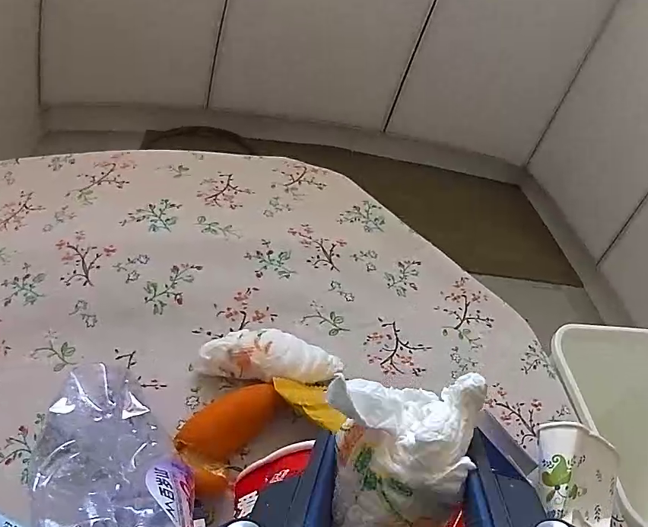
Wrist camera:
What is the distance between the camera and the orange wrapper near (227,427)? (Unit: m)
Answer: About 0.256 m.
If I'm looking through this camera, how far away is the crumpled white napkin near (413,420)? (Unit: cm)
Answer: About 10.7 cm from the camera.
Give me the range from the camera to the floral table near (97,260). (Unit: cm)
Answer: Its depth is about 34.1 cm.
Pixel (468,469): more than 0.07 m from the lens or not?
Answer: yes
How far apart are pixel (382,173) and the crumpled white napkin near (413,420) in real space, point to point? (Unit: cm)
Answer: Looks like 102.9 cm.
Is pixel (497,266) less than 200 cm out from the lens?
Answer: yes
